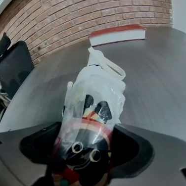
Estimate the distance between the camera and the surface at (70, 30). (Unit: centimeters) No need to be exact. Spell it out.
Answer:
fifty-one centimetres
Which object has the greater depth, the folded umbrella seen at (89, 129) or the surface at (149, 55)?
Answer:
the surface at (149, 55)
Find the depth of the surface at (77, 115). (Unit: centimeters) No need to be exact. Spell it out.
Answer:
six centimetres
